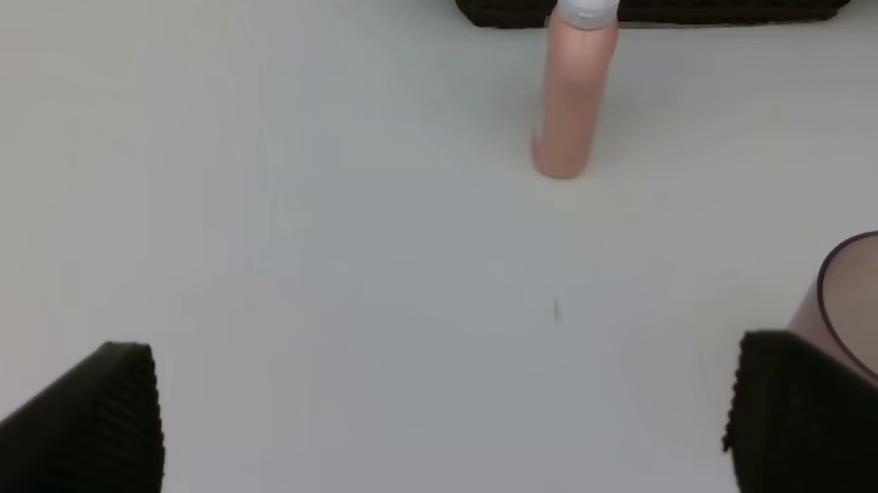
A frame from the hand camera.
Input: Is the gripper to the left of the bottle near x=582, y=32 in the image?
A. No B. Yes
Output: B.
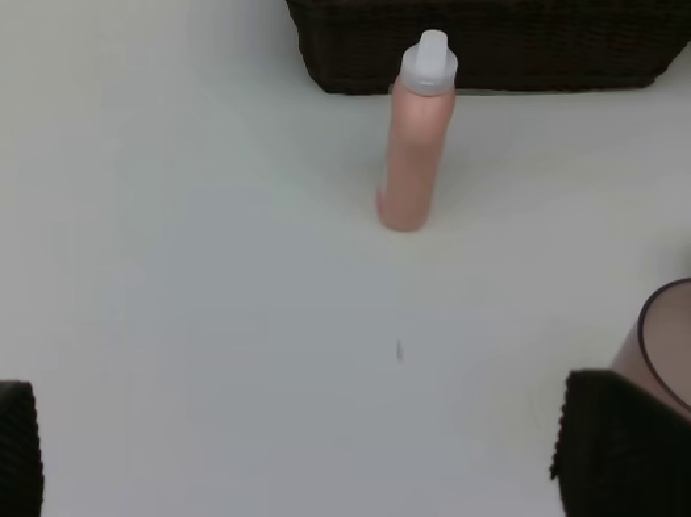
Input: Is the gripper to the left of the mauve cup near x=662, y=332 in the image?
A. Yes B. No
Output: A.
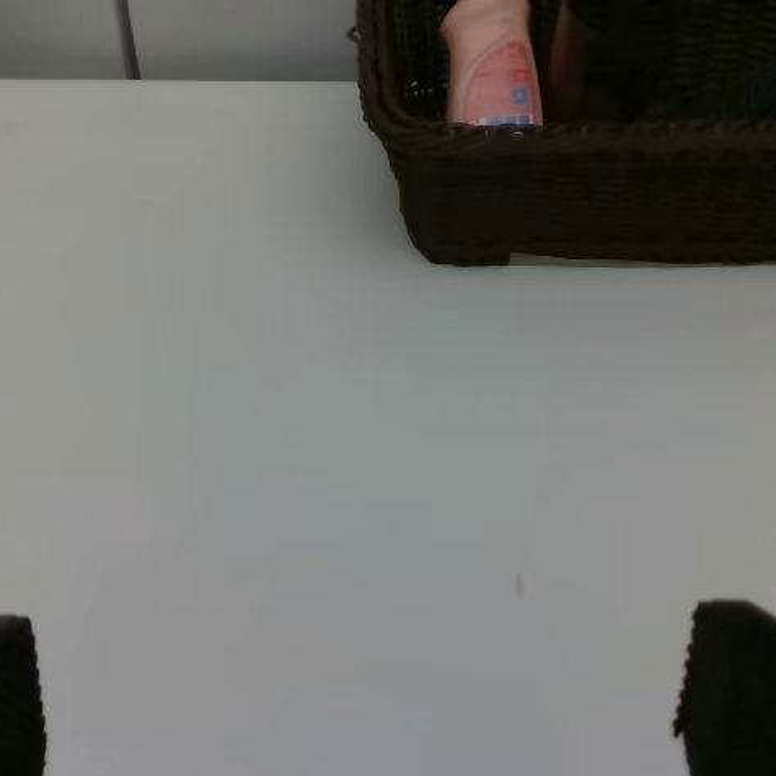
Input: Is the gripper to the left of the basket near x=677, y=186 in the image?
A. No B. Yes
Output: B.
